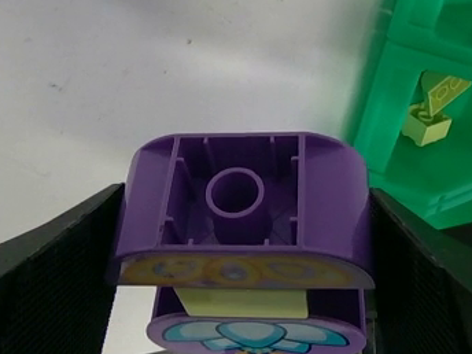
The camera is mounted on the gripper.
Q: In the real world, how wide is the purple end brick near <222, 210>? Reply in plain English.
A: The purple end brick near <222, 210> is roughly 36 mm across.
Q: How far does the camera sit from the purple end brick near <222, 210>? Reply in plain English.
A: The distance from the camera to the purple end brick near <222, 210> is 131 mm.
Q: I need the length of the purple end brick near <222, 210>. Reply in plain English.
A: The longest side of the purple end brick near <222, 210> is approximately 57 mm.
